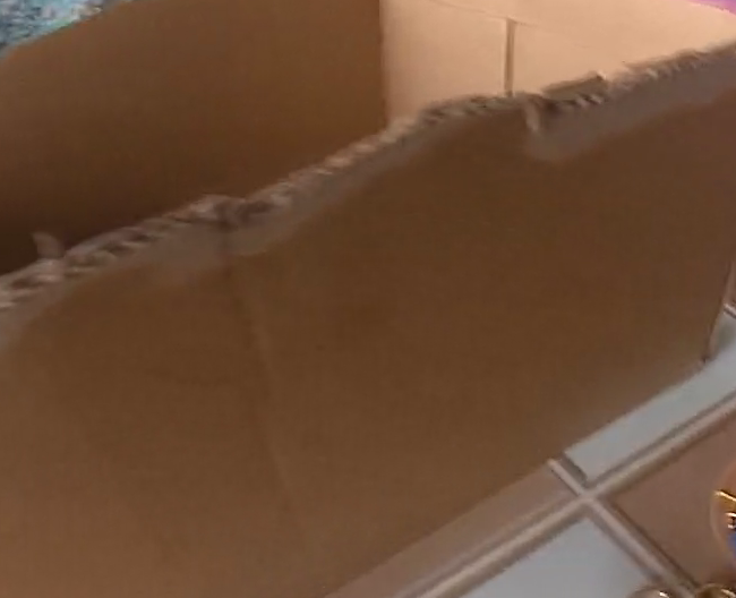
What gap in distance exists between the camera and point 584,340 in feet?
0.519

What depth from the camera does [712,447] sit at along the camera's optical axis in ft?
0.576

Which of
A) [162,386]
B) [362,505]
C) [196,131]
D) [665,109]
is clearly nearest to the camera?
[162,386]

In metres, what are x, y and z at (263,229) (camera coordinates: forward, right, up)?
(0.101, -0.015, 0.010)

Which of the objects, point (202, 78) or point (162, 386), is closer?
point (162, 386)

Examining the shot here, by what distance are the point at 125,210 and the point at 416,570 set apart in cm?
21.3

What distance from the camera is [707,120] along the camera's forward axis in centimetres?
13.6

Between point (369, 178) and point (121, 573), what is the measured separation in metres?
0.084

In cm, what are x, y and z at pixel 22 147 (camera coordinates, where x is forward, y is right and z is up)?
(26.4, -14.7, 6.9)

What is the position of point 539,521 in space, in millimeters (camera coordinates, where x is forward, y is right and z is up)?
(166, 43, -56)

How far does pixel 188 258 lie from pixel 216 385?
0.024 m

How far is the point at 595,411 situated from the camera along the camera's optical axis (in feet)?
0.588

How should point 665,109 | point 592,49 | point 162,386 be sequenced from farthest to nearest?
point 592,49, point 665,109, point 162,386

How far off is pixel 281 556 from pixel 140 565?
1.32 inches

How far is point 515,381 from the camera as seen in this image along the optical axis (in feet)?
0.504

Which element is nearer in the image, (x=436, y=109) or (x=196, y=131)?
(x=436, y=109)

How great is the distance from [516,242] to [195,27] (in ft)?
0.693

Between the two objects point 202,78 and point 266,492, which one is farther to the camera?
point 202,78

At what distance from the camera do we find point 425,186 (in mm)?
112

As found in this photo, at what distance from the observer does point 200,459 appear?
4.63 inches

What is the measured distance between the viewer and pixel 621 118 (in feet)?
0.407

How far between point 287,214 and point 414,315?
0.036m

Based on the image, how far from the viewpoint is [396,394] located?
5.35 inches
